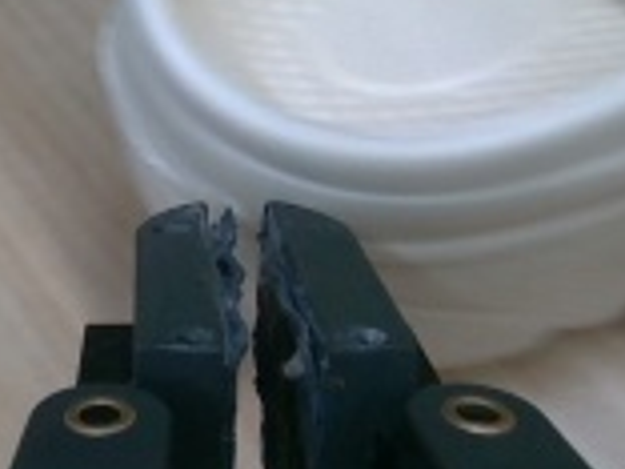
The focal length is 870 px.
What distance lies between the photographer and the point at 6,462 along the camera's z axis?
0.487 ft

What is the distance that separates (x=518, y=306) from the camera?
0.137m

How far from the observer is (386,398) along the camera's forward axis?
3.07 inches

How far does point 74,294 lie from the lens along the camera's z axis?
164 mm

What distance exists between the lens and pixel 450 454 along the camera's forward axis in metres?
0.070

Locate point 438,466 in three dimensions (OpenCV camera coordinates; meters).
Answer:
(0.009, 0.018, 0.068)

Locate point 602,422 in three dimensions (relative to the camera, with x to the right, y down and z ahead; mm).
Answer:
(47, 31, 155)

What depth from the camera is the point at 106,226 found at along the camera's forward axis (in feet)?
0.560

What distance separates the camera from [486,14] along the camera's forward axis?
0.184 meters

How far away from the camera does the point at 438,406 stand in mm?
75

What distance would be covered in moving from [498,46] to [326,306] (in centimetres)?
11.5

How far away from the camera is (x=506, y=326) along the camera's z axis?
0.476 ft

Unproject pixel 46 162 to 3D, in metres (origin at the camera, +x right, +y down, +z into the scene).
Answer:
(-0.056, -0.015, 0.178)
